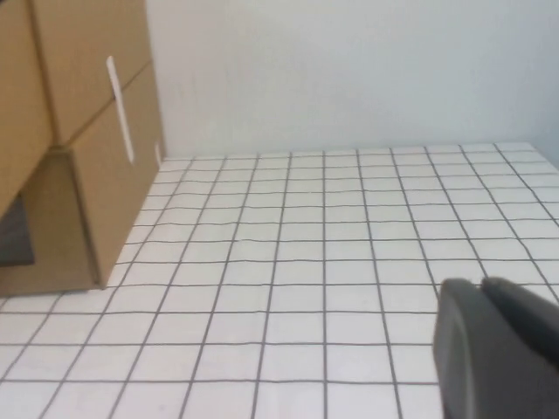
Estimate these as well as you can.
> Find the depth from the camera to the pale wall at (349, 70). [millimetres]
It's roughly 698 mm from the lens.
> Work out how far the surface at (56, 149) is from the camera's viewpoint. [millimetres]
I'd say 419 mm.
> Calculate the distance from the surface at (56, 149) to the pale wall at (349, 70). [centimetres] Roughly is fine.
Somewhere around 41 cm.
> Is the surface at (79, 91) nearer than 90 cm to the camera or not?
Yes.
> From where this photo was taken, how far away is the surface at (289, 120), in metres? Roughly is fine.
That's 0.74 m.
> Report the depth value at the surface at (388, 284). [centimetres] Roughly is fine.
Somewhere near 46 cm.
